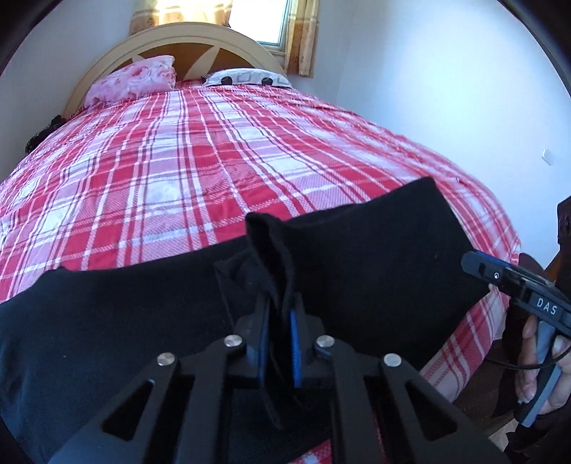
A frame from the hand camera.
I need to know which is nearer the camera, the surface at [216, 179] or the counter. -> I don't see any counter in this image.
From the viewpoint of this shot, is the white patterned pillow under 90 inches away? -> yep
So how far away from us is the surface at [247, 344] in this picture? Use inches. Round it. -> The camera is 3 inches from the surface at [247, 344].
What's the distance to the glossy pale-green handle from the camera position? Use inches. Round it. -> The camera can't see the glossy pale-green handle from here.
